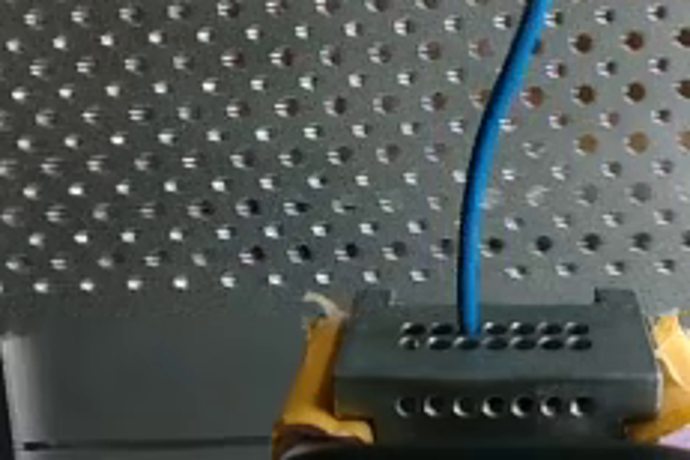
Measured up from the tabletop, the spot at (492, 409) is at 10.0 inches.
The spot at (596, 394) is 10.0 inches above the tabletop.
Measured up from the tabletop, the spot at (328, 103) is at 0.0 inches.
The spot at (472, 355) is 9.9 inches above the tabletop.
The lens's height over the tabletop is 14.3 inches.
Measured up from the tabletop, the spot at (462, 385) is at 10.1 inches.
